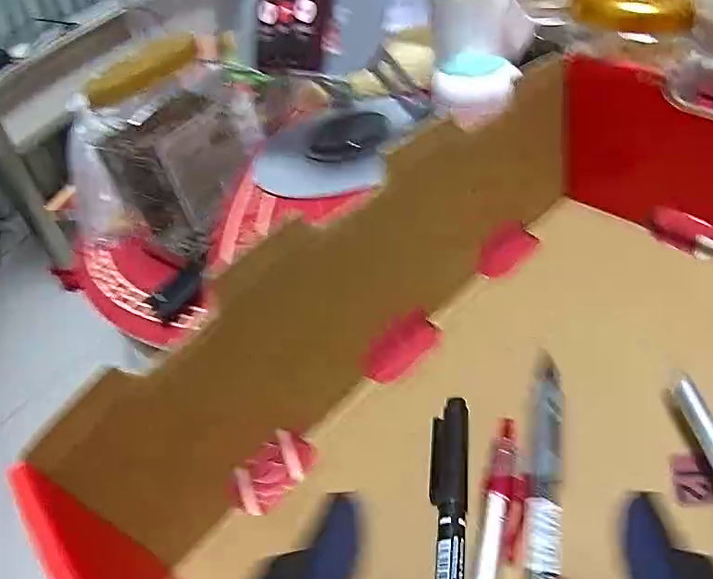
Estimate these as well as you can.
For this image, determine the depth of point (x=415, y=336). 24.8 centimeters.
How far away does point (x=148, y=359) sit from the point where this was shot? 49.8 centimeters.
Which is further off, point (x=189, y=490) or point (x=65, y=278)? Point (x=65, y=278).
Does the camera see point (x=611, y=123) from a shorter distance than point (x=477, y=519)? No.
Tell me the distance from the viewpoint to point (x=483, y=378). 22.6 centimeters.
